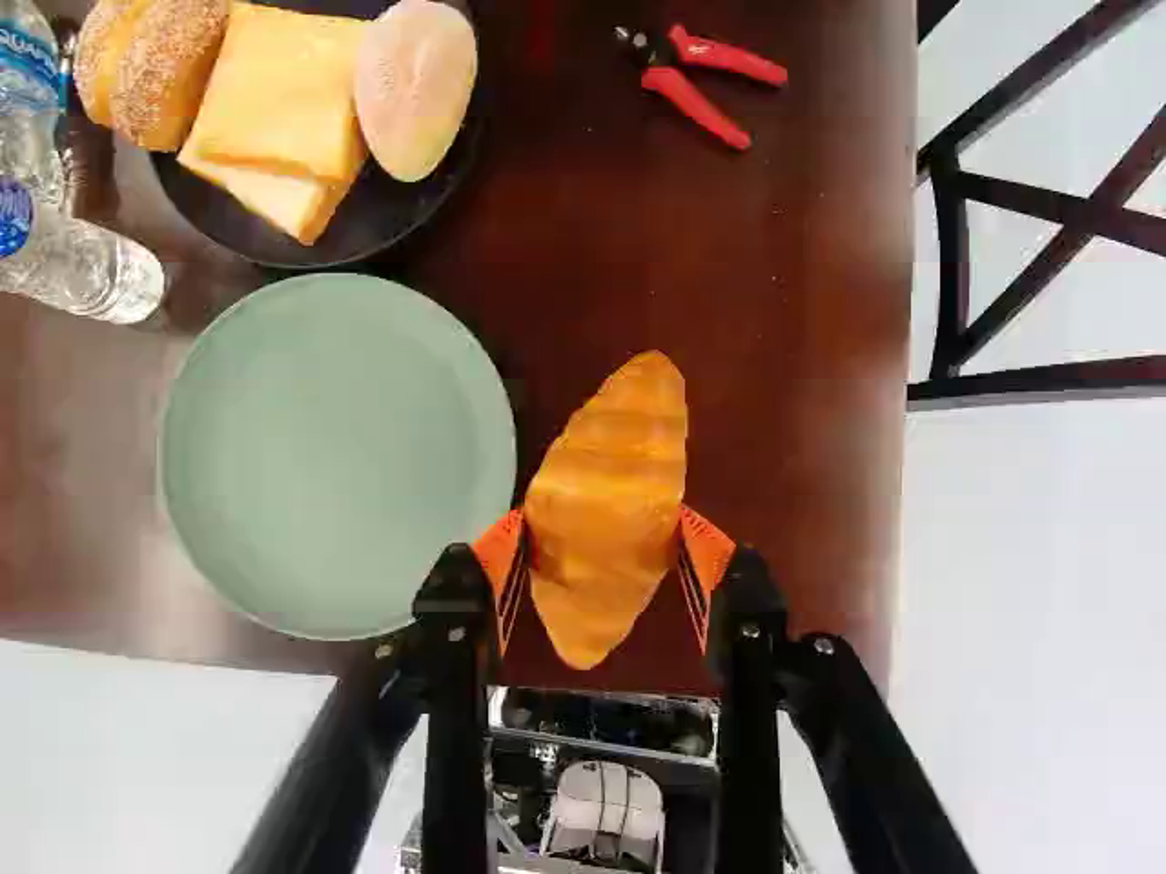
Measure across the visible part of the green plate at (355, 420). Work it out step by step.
Real span ≈ 25.4 cm
Opposite edges: (212, 582), (449, 315)
Apparent span = √((449 − 212)² + (582 − 315)²) = 357 px
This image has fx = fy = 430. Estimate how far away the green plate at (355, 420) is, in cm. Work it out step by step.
Distance = focal length × real span ÷ apparent span = 430 × 25.4 ÷ 357 = 30.6 cm
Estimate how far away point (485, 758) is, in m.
0.10
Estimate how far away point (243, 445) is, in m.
0.31
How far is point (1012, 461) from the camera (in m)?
1.02
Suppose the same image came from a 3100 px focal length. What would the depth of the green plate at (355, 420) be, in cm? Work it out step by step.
Distance = focal length × real span ÷ apparent span = 3100 × 25.4 ÷ 357 = 220.6 cm
